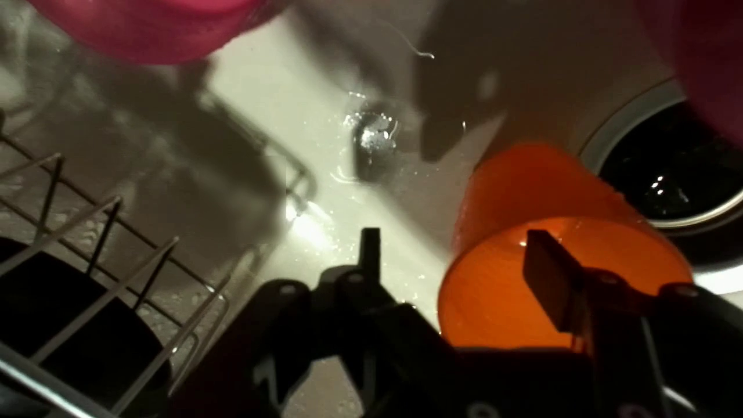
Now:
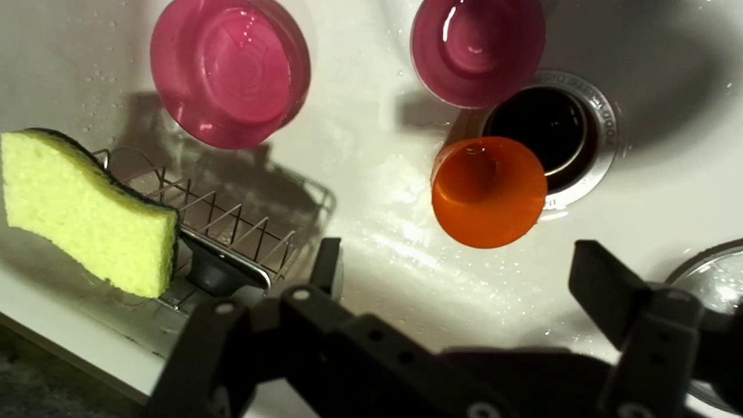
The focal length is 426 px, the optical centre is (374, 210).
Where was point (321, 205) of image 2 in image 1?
[289, 191]
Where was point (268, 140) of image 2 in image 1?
[213, 54]
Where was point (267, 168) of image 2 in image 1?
[202, 103]
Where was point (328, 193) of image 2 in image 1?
[306, 173]
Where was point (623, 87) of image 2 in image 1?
out of view
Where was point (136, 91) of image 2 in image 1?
out of view
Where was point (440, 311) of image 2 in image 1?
hidden
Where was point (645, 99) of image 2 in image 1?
out of view
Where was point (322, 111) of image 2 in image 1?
[330, 23]
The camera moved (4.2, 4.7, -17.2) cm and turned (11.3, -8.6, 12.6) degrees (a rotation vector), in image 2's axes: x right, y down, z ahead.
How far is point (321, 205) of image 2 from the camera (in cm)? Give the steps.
Same point in image 1: (289, 191)
Lens distortion: small
Corrected for the turn = (289, 191) rotated by (-11.3, 8.6, -12.6) degrees = (360, 287)
Disparity in y = 287 - 205 = 82 px
Pixels from centre = 287 - 210 = 77 px
Depth = (focal length × move down - pixels from centre × move ahead) / disparity = (426 × 4.7 - 77 × (-17.2)) / 82 = (2002.2 - (-1324.4)) / 82 = 3326.6 / 82 = 40.6 cm
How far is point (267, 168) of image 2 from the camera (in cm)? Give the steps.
Same point in image 1: (202, 103)
Lens distortion: small
Corrected for the turn = (202, 103) rotated by (-11.3, 8.6, -12.6) degrees = (266, 222)
Disparity in y = 222 - 168 = 54 px
Pixels from centre = 222 - 210 = 12 px
Depth = (focal length × move down - pixels from centre × move ahead) / disparity = (426 × 4.7 - 12 × (-17.2)) / 54 = (2002.2 - (-206.4)) / 54 = 2208.6 / 54 = 40.9 cm
